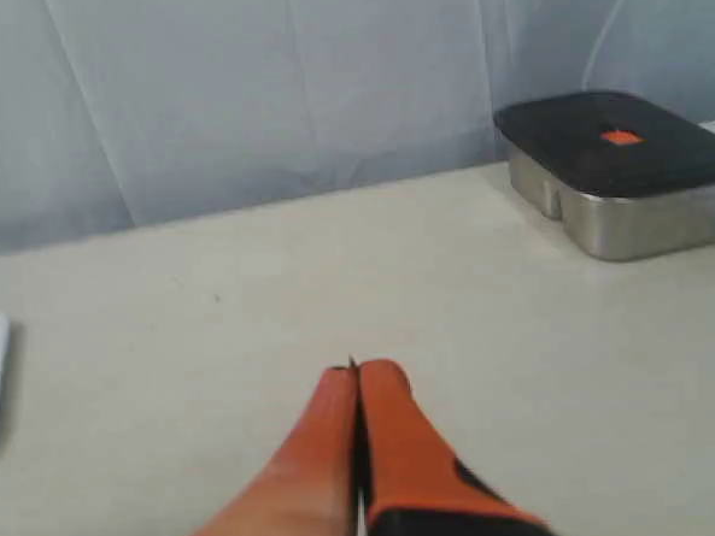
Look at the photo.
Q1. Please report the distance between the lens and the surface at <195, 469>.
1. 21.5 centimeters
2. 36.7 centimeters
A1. 2. 36.7 centimeters

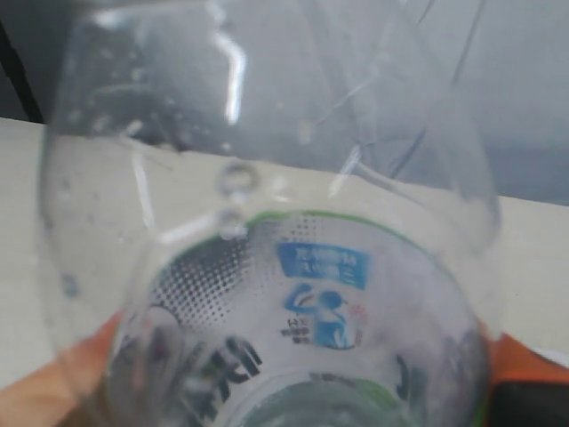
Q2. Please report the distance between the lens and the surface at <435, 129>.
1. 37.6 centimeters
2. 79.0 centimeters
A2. 1. 37.6 centimeters

